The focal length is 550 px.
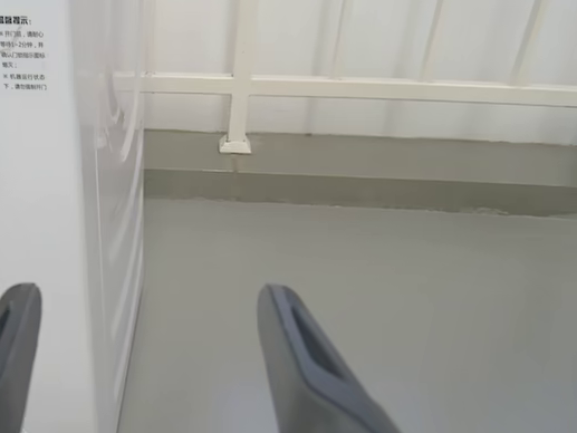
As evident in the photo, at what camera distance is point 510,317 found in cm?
95.6

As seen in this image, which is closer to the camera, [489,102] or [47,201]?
[47,201]

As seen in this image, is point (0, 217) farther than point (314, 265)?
No

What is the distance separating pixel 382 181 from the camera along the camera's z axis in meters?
1.234

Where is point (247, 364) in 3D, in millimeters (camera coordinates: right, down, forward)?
(-57, 199, 763)

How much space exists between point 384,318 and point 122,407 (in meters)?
0.428

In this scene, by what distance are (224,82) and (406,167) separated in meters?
0.434

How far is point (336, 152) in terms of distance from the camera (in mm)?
1329

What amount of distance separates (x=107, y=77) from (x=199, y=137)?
0.868 m

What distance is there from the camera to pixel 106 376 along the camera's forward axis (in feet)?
1.636

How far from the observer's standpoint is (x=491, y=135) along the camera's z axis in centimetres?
147.0

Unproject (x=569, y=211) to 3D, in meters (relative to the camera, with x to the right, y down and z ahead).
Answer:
(0.546, -0.011, 1.302)

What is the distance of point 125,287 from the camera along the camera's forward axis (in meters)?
0.611

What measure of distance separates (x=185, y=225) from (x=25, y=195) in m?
0.723

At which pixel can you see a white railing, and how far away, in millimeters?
(421, 90), 1218 millimeters

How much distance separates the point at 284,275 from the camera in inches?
38.25

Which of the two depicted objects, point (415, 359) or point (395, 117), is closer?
point (415, 359)

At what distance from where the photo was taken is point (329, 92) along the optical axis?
46.31 inches
